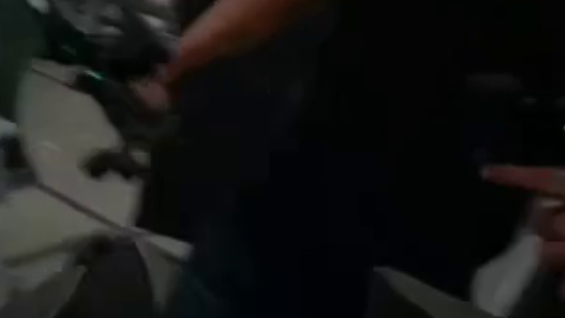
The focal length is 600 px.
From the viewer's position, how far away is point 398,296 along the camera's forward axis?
0.10 meters

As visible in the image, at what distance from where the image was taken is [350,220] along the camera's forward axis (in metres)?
0.69

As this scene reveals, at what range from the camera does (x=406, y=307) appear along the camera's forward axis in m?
0.09

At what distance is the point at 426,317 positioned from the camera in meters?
0.09

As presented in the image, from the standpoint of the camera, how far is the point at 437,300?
9.2cm

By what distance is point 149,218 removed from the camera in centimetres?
256.2
